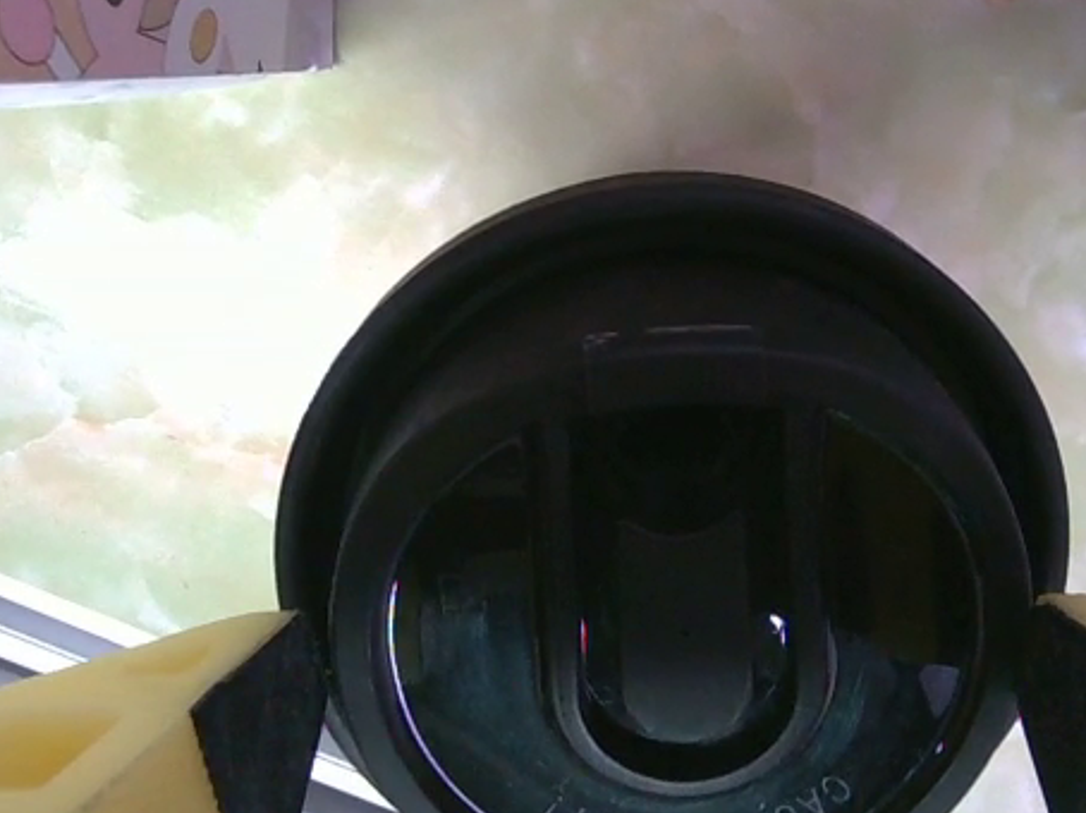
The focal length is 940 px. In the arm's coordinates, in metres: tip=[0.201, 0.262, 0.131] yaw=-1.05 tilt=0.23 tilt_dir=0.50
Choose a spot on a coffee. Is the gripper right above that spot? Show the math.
Coffee: at (670, 426)
Going straight down, the gripper lands at: (669, 635)
Offset right in the picture ≈ 0.000 m
Offset up in the picture ≈ 0.022 m
Picture right, in the arm's axes = (cos(yaw), sin(yaw)) = (cos(-1.05), sin(-1.05)) = (0.498, -0.867)
Picture up, in the arm's axes = (-sin(yaw), cos(yaw)) = (0.867, 0.498)
Move = offset right · picture right + offset up · picture up = 0.000 · (0.498, -0.867) + 0.022 · (0.867, 0.498) = (0.019, 0.011) m
New position = tip + move = (0.201, 0.262) + (0.019, 0.011) = (0.220, 0.273) m
Length of the move = √(0.019² + 0.011²) = 0.022 m
Lined up (within 0.02 m)? 0.022 ≥ 0.02, so no
